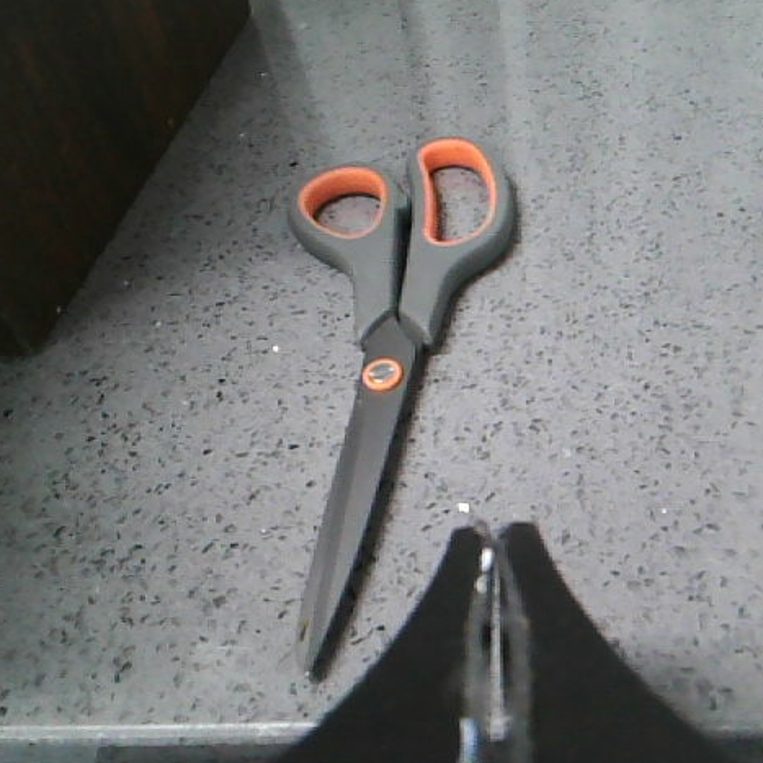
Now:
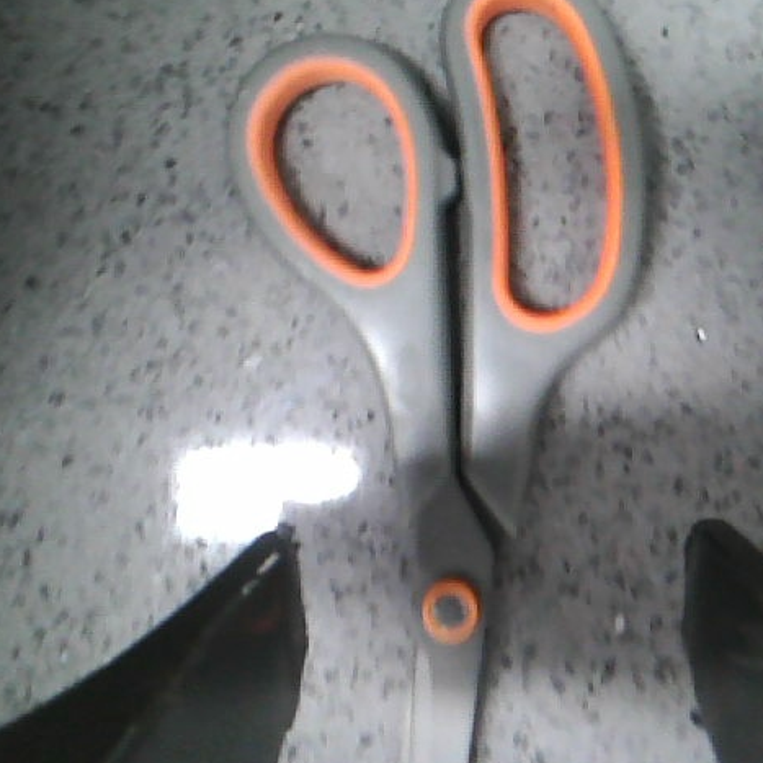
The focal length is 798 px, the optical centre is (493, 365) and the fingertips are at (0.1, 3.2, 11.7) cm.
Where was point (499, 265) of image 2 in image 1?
[428, 226]
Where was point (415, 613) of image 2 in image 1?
[359, 382]
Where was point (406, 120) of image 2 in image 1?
[382, 180]
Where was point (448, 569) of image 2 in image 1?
[383, 355]
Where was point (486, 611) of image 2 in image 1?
[407, 378]
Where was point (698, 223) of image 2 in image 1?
[547, 226]
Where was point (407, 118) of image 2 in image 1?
[383, 179]
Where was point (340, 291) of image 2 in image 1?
[337, 242]
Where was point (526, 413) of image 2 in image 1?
[440, 281]
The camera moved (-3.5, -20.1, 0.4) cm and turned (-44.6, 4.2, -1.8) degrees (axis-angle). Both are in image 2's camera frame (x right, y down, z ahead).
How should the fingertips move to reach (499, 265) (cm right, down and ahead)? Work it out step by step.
Match in image 1: (428, 226)
Lens distortion: small
With the camera's turn undone = (428, 226) rotated by (44.6, -4.2, 1.8) degrees = (320, -770)
Parallax in y = -770 − 265 = -1035 px
Pixels from centre = -770 − 365 = -1135 px
Depth = (focal length × move down − pixels from centre × move ahead) / parallax = (798 × (-20.1) − (-1135) × 0.4) / (-1035) = (-16039.8 − (-454)) / (-1035) = -15585.8 / (-1035) = 15.1 cm
Right of the camera = (x − centre x) × depth / focal length = (499 − 493) × 15.1 / 798 = 0.1 cm
Down from the camera = (y − centre y) × depth / focal length = (265 − 365) × 15.1 / 798 = -1.9 cm
Offset = (right, down, depth) − fingertips = (0.1, -1.9, 15.1) − (0.1, 3.2, 11.7) = (0.0, -5.1, 3.4) cm
Between the fingers? no
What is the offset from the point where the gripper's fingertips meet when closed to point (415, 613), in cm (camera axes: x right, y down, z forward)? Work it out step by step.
Match in image 1: (359, 382)
Lens distortion: small
With the camera's turn undone = (359, 382) rotated by (44.6, -4.2, 1.8) degrees = (243, -406)
Parallax in y = -406 − 613 = -1019 px
Pixels from centre = -406 − 365 = -771 px
Depth = (focal length × move down − pixels from centre × move ahead) / parallax = (798 × (-20.1) − (-771) × 0.4) / (-1019) = (-16039.8 − (-308.4)) / (-1019) = -15731.4 / (-1019) = 15.4 cm
Right of the camera = (x − centre x) × depth / focal length = (415 − 493) × 15.4 / 798 = -1.5 cm
Down from the camera = (y − centre y) × depth / focal length = (613 − 365) × 15.4 / 798 = 4.8 cm
Offset = (right, down, depth) − fingertips = (-1.5, 4.8, 15.4) − (0.1, 3.2, 11.7) = (-1.6, 1.6, 3.7) cm
Between the fingers? no
